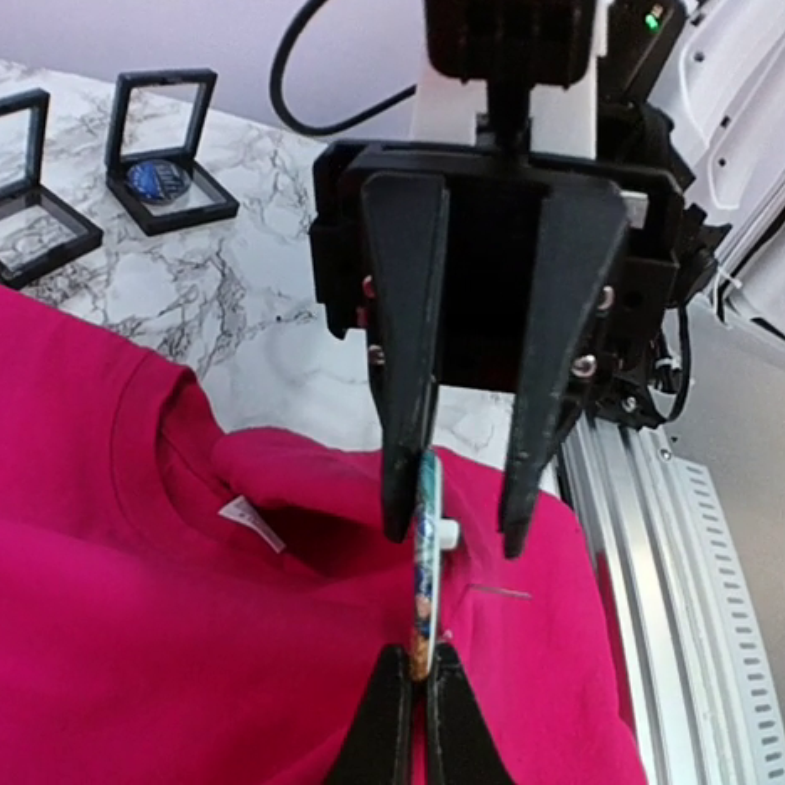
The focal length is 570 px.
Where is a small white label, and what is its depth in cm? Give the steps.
Location: (240, 512)
Edges: (228, 503), (281, 539)
Apparent span = √((281 − 228)² + (539 − 503)²) = 64 px
True span ≈ 2.5 cm
Depth = focal length × true span / apparent span = 570 × 2.5 / 64 = 22.3 cm
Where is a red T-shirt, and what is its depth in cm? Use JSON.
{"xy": [91, 629], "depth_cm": 15.3}
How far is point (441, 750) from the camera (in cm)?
6.2
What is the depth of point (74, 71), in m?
0.481
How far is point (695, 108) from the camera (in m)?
0.226
